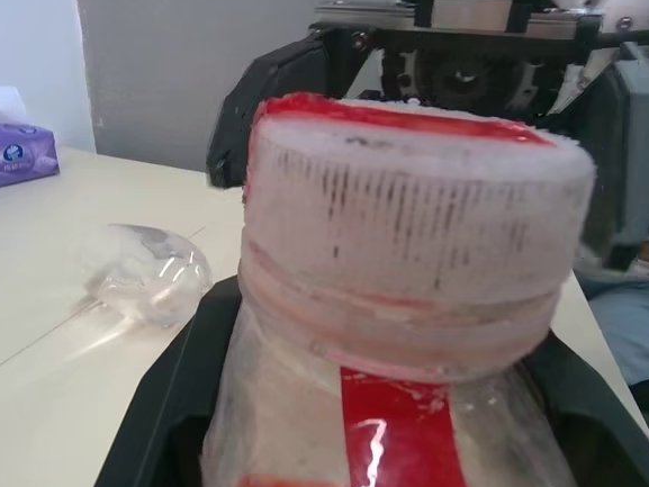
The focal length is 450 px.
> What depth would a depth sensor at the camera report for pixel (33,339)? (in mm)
~291 millimetres
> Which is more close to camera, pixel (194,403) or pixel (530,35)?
Pixel (194,403)
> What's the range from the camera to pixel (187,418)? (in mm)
~59 millimetres
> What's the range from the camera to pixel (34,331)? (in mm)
~298 millimetres
